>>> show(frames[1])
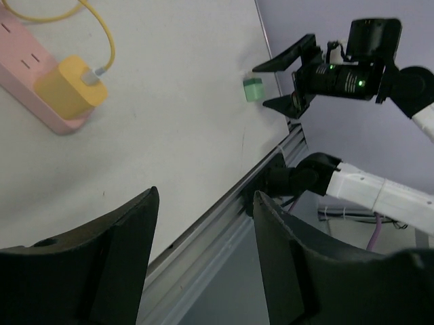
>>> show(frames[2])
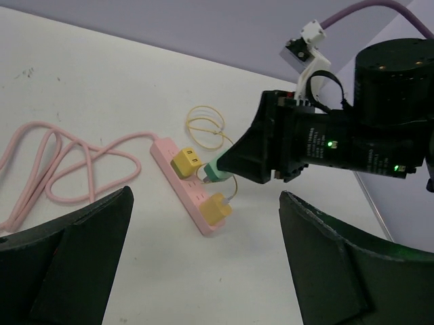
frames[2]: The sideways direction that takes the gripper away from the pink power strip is right.
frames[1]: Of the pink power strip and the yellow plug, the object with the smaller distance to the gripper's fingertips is the yellow plug.
